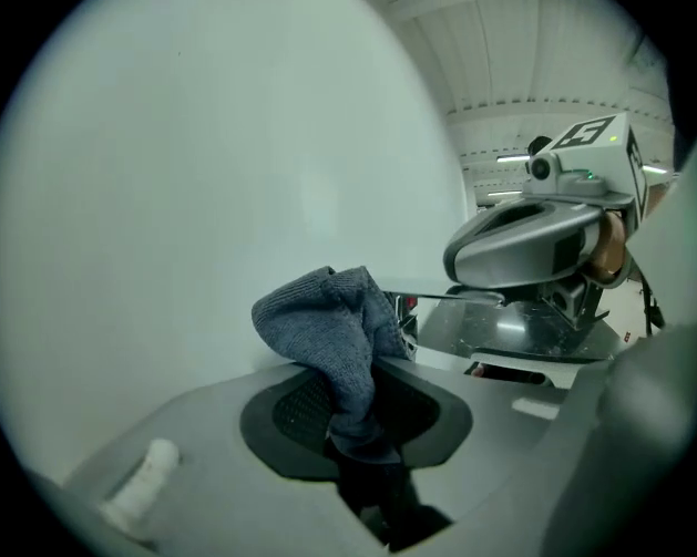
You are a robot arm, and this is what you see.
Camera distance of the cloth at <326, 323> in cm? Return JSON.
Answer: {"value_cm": 8.8}
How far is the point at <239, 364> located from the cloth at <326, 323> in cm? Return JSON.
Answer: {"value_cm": 7.3}
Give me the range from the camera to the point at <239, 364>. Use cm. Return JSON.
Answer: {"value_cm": 9.7}
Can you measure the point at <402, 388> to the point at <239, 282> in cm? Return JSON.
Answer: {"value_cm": 11.6}
